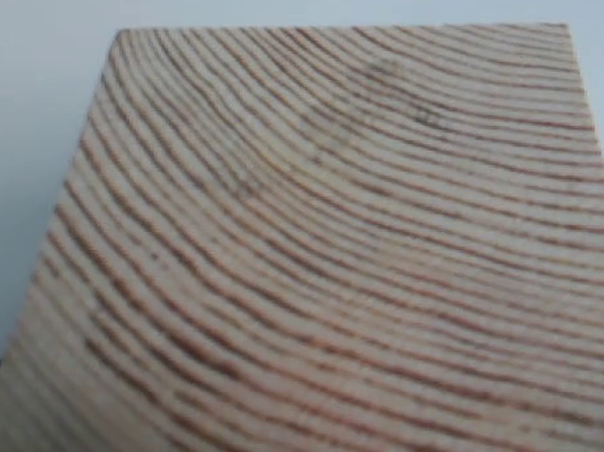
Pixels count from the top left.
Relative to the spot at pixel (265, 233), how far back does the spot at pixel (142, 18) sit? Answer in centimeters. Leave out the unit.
17.6
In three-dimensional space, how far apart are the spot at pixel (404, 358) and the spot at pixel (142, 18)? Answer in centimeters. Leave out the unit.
21.7
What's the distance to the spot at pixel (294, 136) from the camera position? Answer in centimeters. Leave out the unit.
7.8
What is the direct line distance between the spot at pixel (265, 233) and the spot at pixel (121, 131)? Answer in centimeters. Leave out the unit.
2.4
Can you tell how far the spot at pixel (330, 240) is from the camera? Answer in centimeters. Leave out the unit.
6.9
